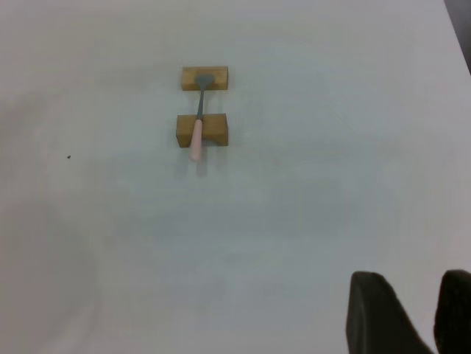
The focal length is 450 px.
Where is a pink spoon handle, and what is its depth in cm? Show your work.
Position in the image: (195, 147)
Opposite edges: (195, 161), (196, 119)
Span in the image = √((196 - 195)² + (161 - 119)²) = 42 px
Actual span ≈ 5.1 cm
Distance = focal length · actual span / span in the image = 450 · 5.1 / 42 = 54.6 cm
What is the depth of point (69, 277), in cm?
48.1
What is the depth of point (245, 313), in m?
0.451
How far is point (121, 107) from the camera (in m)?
0.579
